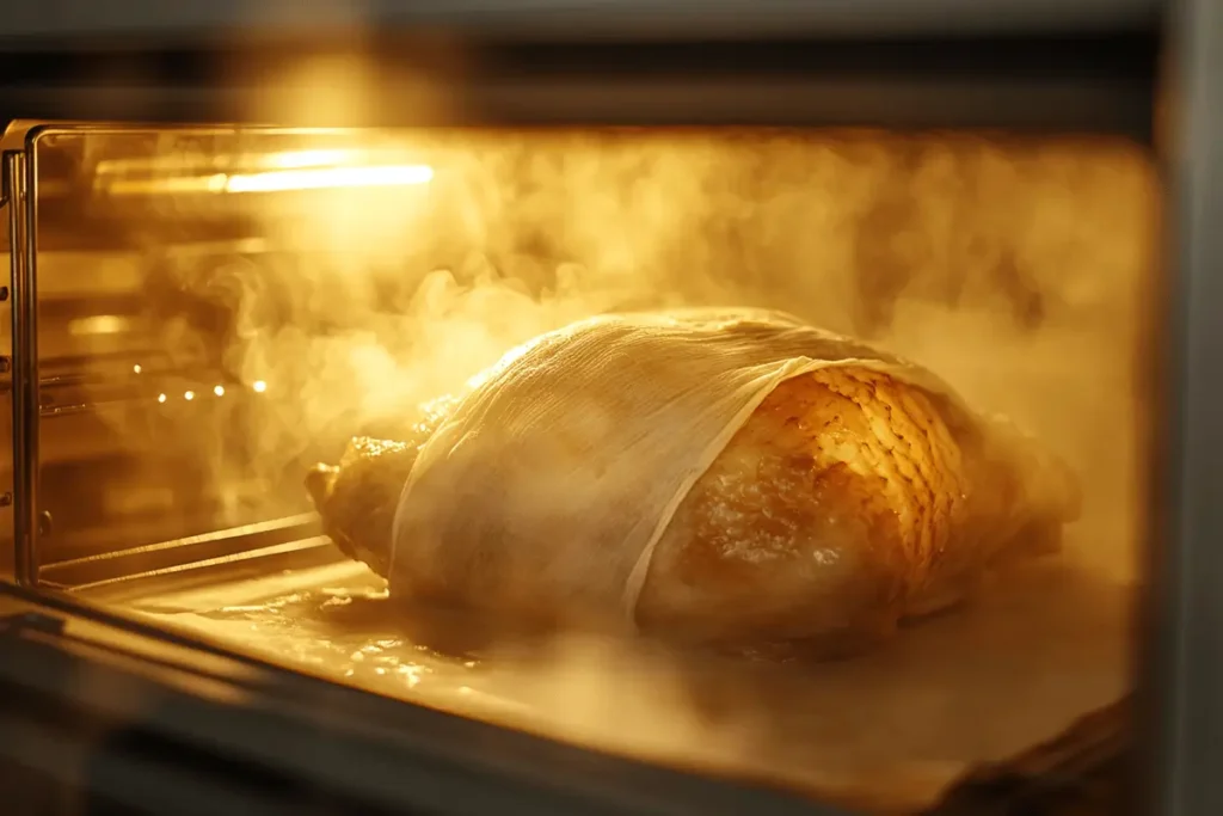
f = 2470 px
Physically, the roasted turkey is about 36 centimetres in length.
